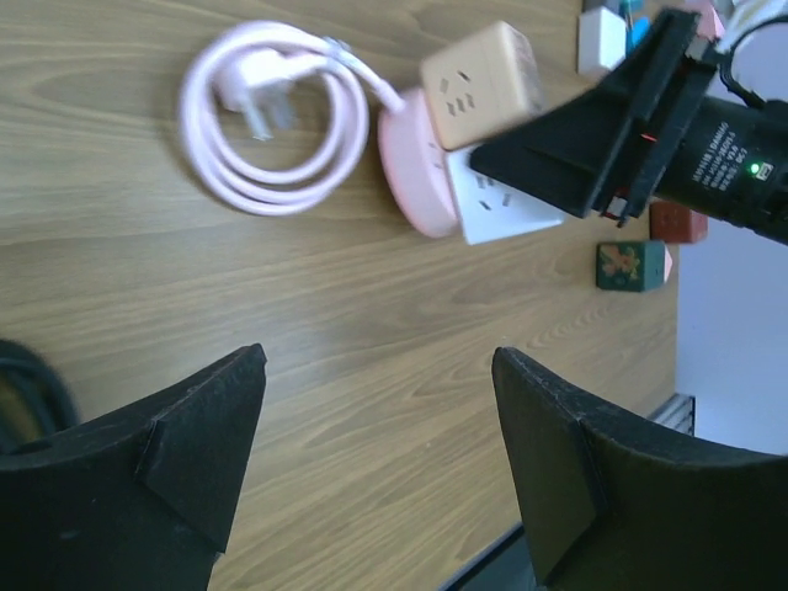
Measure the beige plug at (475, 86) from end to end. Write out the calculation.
Real span ~ 6.8 cm
Endpoints: (428, 106), (534, 62)
Span in pixels = sqrt((534 - 428)**2 + (106 - 62)**2) = 115 px
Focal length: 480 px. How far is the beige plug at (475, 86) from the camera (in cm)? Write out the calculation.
Depth = focal length * real span / span in pixels = 480 * 6.8 / 115 = 28.4 cm
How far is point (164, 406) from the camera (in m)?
0.096
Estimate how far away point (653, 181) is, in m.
0.239
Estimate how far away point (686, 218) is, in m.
0.619
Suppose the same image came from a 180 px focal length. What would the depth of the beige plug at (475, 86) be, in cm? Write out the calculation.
Depth = focal length * real span / span in pixels = 180 * 6.8 / 115 = 10.6 cm
